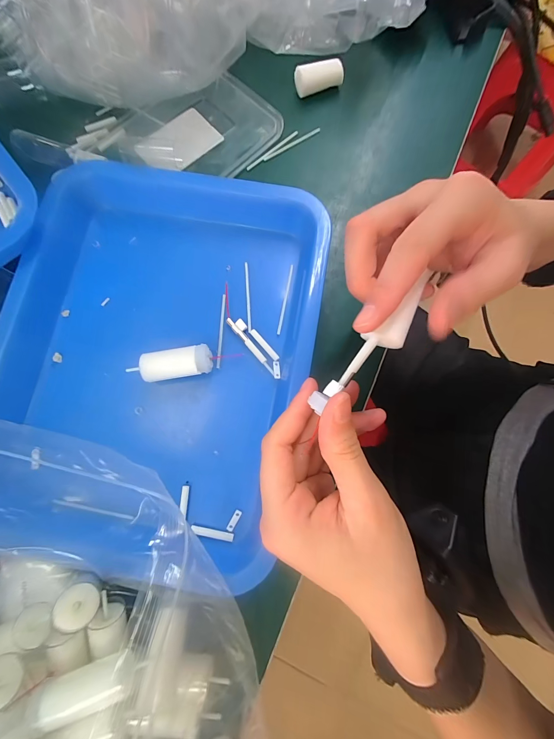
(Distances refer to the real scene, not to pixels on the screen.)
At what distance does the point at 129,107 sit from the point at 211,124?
84 mm

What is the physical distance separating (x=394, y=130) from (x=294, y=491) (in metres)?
0.329

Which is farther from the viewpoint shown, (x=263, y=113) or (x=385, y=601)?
(x=263, y=113)

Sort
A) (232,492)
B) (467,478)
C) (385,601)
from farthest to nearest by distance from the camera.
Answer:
(467,478) > (232,492) > (385,601)

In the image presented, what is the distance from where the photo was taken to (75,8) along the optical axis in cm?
22.7

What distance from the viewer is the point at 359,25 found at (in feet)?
0.827

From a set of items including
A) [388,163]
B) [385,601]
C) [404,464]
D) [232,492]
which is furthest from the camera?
[404,464]

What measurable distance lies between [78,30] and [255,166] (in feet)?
0.561

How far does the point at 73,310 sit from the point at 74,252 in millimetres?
48

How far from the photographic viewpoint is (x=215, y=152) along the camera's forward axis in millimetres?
265

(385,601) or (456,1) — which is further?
(456,1)

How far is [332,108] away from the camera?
0.273 m

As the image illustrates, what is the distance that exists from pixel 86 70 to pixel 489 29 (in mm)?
385

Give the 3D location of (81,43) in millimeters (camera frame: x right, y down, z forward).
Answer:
(-162, -270, 239)

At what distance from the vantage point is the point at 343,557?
128mm

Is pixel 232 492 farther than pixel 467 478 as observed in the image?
No

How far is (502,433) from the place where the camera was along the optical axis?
0.284 meters

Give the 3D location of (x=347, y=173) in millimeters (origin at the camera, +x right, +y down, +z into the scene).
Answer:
(64, -177, 260)

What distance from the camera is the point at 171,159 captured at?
0.256 meters

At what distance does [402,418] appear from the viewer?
1.105ft

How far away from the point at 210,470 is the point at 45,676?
13.6 cm

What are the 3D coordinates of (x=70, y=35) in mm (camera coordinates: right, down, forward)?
(-168, -272, 235)

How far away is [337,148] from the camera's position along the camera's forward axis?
0.267 m
